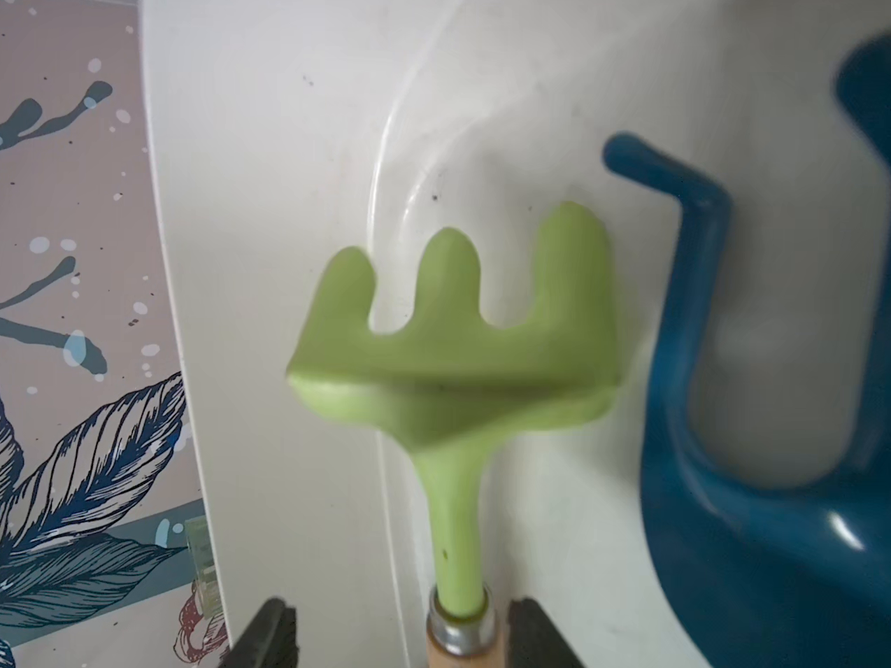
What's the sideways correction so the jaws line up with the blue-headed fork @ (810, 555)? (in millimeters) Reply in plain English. 64 millimetres to the right.
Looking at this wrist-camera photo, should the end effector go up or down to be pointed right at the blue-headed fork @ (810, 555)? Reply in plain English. Up from the camera's view.
